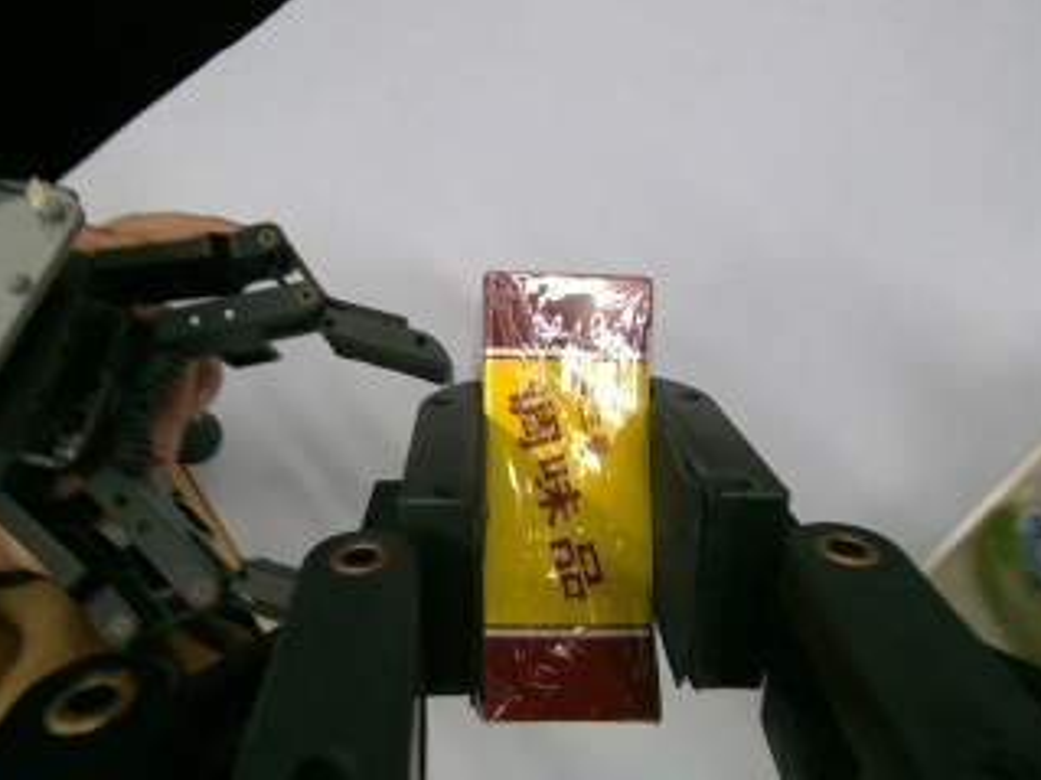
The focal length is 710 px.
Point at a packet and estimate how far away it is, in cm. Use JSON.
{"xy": [569, 664], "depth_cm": 9.2}
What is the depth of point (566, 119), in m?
0.414
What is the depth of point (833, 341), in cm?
32.0
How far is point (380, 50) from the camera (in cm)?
48.0
